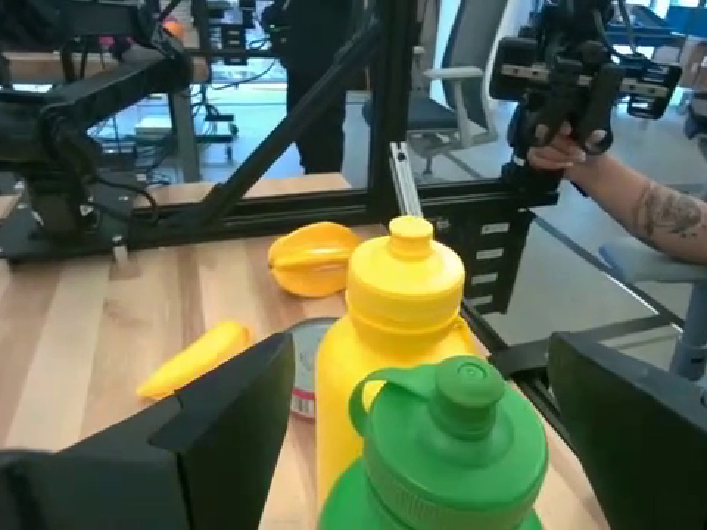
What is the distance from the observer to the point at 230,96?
3.622 meters

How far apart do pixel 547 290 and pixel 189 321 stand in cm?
184.9

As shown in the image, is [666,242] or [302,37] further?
[302,37]

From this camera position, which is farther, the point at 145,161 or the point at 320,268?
the point at 145,161

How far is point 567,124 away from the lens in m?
0.506

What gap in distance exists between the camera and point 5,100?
1.463 feet

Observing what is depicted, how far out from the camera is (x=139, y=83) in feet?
1.871

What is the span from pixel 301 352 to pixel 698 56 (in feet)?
15.336

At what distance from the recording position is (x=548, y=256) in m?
2.255

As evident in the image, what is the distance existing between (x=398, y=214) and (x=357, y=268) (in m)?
0.425

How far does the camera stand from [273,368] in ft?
0.289

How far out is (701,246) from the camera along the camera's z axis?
62.3 cm

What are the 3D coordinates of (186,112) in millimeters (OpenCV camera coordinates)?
(-691, -633, 2029)

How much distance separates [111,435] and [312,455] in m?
0.278

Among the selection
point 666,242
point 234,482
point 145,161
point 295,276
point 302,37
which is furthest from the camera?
point 145,161

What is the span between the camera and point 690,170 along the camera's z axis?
3047 mm

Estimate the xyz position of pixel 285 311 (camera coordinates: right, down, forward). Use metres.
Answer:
(-0.064, 0.044, 0.454)

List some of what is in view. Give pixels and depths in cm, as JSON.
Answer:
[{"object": "upright green bottle", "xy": [436, 457], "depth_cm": 11.9}, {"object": "upright yellow bottle", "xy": [389, 318], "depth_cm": 18.2}]
